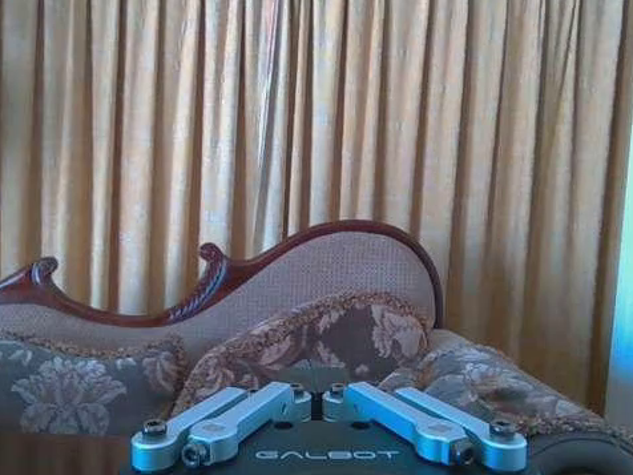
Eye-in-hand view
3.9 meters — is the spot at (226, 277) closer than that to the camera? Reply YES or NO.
YES
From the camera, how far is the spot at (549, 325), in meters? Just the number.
2.460
